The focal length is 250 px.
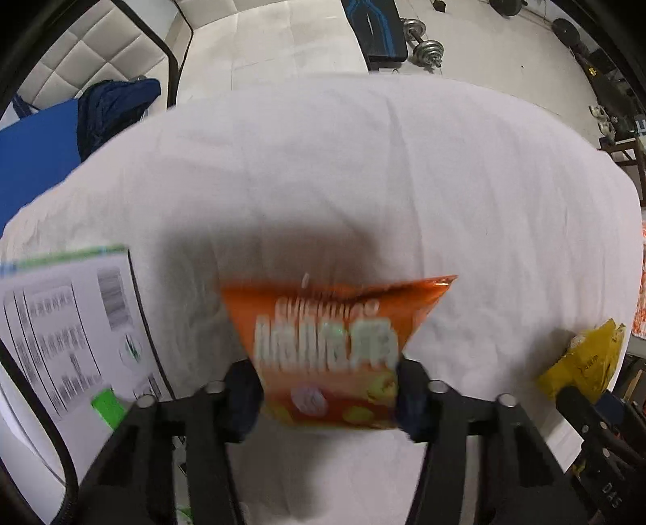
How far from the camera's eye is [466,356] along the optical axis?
97mm

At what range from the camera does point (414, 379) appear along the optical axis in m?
0.080

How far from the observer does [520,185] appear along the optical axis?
8.3 cm

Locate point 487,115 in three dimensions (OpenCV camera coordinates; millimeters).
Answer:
(77, -74, 79)

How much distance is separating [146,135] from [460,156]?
0.500 ft

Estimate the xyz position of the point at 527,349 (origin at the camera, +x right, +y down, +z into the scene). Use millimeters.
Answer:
(111, 41, 96)

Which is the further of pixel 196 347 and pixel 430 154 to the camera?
pixel 196 347

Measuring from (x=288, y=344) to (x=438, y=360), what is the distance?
0.068 m

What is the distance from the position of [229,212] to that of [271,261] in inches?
1.04

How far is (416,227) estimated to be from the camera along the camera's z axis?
89 mm

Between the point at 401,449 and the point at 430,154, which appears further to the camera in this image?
the point at 401,449

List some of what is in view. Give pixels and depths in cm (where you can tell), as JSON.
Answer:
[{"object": "blue mat", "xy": [32, 162]}, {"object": "orange snack bag", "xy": [334, 351], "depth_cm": 7.5}]

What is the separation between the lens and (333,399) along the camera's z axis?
0.077m

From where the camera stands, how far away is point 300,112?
0.277 ft

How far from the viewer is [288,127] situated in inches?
3.37

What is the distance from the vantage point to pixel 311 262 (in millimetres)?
97

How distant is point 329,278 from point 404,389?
51 millimetres
